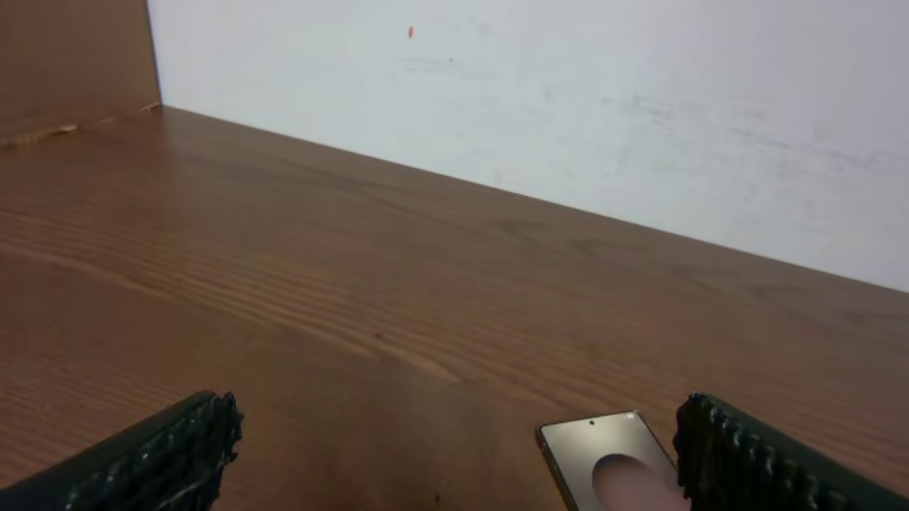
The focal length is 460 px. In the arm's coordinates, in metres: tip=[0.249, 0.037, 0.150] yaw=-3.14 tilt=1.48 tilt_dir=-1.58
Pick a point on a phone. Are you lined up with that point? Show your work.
Phone: pixel (604, 453)
Where the gripper would land if lowered straight down: below the picture
Error right in the picture ≈ 0.119 m
Error up in the picture ≈ 0.112 m
Picture right, in the arm's axes = (cos(yaw), sin(yaw)) = (cos(-3.14), sin(-3.14)) = (-1.000, -0.002)
Picture up, in the arm's axes = (-sin(yaw), cos(yaw)) = (0.002, -1.000)
Move = error right × picture right + error up × picture up = 0.119 × (-1.000, -0.002) + 0.112 × (0.002, -1.000) = (-0.119, -0.112) m
Target = tip + move = (0.249, 0.037) + (-0.119, -0.112) = (0.130, -0.075) m
Length of the move = √((-0.119)² + (-0.112)²) = 0.163 m
Lined up (within 0.02 m)? 0.163 ≥ 0.02, so no
